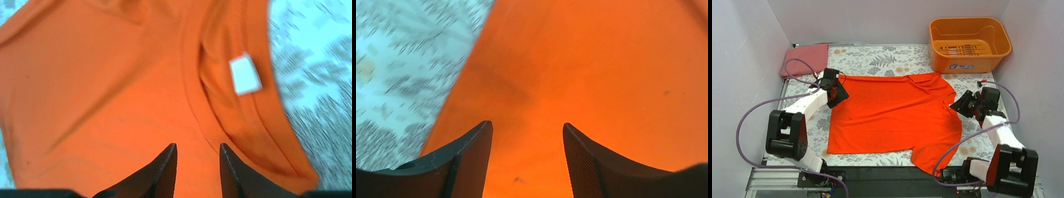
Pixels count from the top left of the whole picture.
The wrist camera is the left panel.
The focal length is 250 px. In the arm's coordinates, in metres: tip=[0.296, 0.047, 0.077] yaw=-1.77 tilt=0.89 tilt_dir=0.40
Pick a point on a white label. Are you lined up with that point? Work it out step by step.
White label: pixel (244, 75)
Going straight down, the gripper lands at: (243, 129)
Error right in the picture ≈ 0.003 m
Error up in the picture ≈ 0.044 m
Picture right, in the arm's axes = (cos(yaw), sin(yaw)) = (cos(-1.77), sin(-1.77)) = (-0.198, -0.980)
Picture up, in the arm's axes = (-sin(yaw), cos(yaw)) = (0.980, -0.198)
Move = error right × picture right + error up × picture up = 0.003 × (-0.198, -0.980) + 0.044 × (0.980, -0.198) = (0.043, -0.012) m
New position = tip + move = (0.296, 0.047) + (0.043, -0.012) = (0.339, 0.035) m
Distance to move = √(0.043² + (-0.012)²) = 0.045 m
Lined up (within 0.02 m)? 0.045 ≥ 0.02, so no
